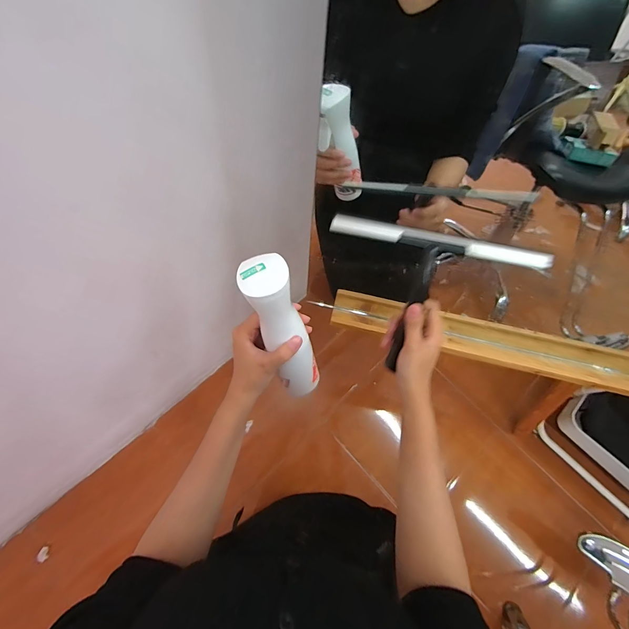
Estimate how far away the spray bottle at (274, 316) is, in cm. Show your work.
Edge pixels: (256, 256), (299, 396)
Physical size ≈ 16.9 cm
Size in the image = √((299 - 256)² + (396 - 256)²) = 146 px
Focal length ≈ 330 px
Depth = focal length × physical size / size in the image = 330 × 16.9 / 146 = 38.2 cm
